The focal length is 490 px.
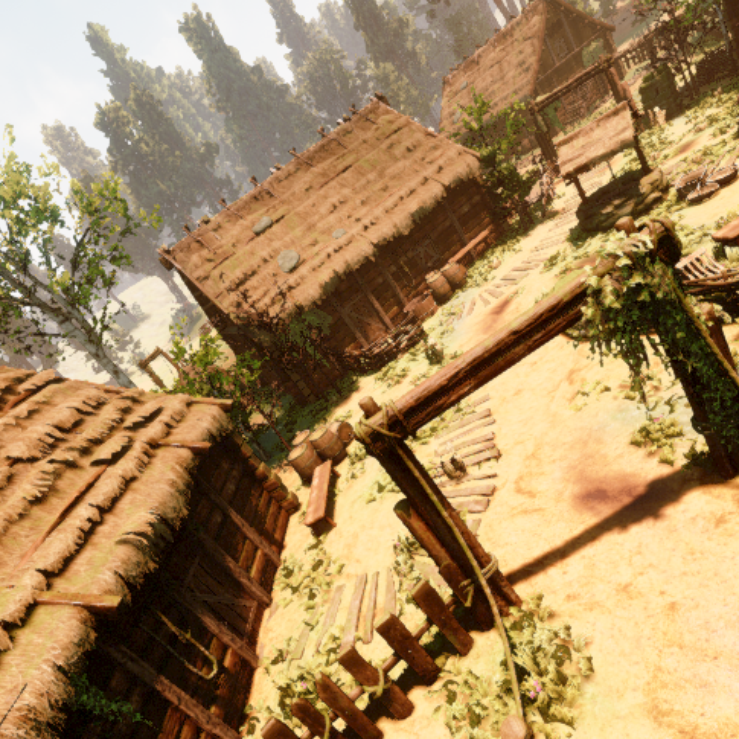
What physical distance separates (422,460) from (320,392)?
7.69m

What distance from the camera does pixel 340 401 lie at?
17.7 metres

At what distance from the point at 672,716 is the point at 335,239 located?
719 inches

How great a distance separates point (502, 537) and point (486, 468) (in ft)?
6.65

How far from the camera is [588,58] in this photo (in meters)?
37.6

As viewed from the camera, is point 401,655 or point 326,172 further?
point 326,172

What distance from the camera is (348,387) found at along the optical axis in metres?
18.4

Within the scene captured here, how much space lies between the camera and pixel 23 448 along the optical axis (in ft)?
28.7

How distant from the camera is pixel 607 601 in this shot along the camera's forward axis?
601cm

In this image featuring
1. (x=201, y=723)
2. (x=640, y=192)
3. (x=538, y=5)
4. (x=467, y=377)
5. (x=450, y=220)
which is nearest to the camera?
(x=467, y=377)

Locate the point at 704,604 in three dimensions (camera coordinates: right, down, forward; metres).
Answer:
(3.82, 2.68, 5.39)

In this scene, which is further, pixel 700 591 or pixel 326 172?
pixel 326 172

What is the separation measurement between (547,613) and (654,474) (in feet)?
8.80

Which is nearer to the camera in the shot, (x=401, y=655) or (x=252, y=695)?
(x=401, y=655)

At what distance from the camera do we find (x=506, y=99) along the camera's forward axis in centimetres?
3807

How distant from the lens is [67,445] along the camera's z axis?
905 centimetres

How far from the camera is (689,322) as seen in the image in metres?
5.54

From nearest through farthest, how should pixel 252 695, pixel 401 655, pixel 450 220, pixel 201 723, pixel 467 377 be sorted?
pixel 467 377 < pixel 401 655 < pixel 201 723 < pixel 252 695 < pixel 450 220

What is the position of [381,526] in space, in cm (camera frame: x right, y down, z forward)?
(25, 331, 995)

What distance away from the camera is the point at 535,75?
117ft

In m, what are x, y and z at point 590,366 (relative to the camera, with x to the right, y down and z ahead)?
(4.63, -0.02, 10.37)

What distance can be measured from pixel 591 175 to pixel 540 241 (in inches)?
226

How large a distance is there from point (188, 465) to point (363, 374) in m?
9.52
